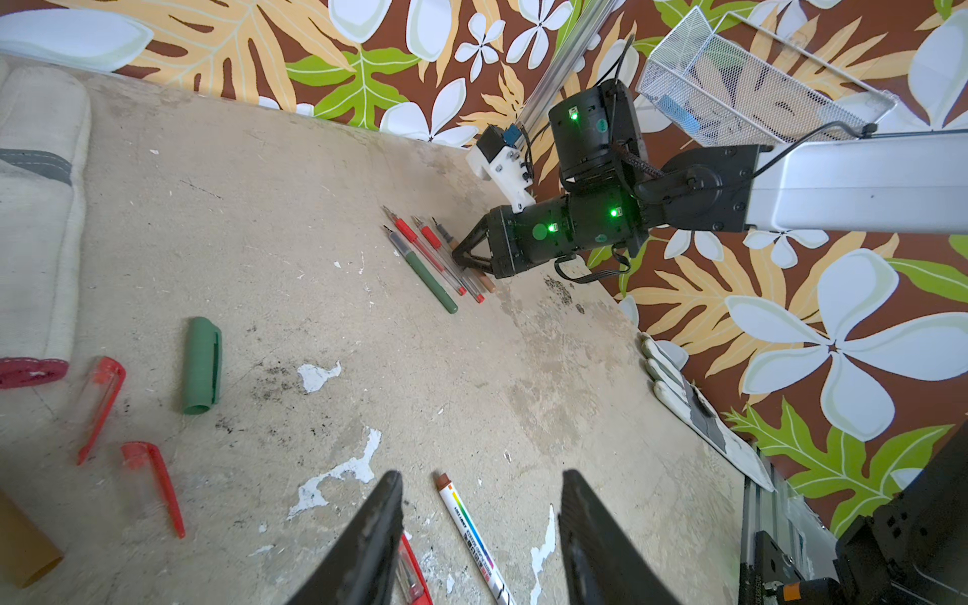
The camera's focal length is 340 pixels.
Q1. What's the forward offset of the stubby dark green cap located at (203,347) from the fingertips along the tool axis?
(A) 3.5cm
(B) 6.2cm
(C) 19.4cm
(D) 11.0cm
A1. (D)

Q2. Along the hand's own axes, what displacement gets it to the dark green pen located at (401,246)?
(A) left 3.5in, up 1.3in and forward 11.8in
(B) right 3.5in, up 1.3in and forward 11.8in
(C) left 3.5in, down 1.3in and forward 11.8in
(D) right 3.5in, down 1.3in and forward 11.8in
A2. (C)

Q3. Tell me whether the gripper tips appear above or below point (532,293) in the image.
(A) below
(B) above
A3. (A)

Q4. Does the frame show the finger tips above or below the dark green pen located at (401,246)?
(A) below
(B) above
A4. (A)

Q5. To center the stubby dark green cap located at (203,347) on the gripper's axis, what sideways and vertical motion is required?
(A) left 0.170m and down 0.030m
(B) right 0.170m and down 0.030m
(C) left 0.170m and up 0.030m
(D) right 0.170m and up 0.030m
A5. (A)

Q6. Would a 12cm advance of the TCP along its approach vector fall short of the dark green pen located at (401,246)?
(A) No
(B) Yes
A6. (B)

